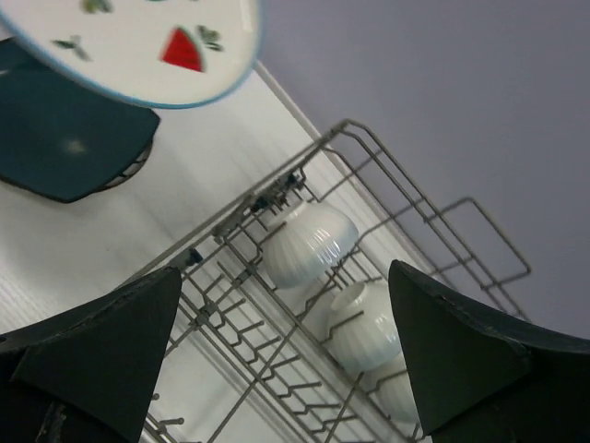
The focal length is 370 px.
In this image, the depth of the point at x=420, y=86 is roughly 0.524 m.
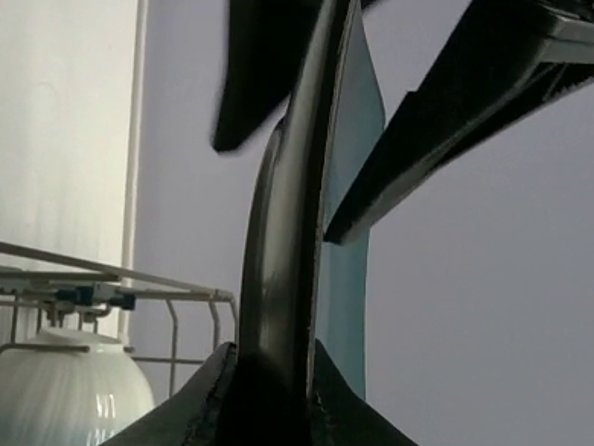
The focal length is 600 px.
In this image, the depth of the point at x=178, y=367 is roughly 0.628 m.
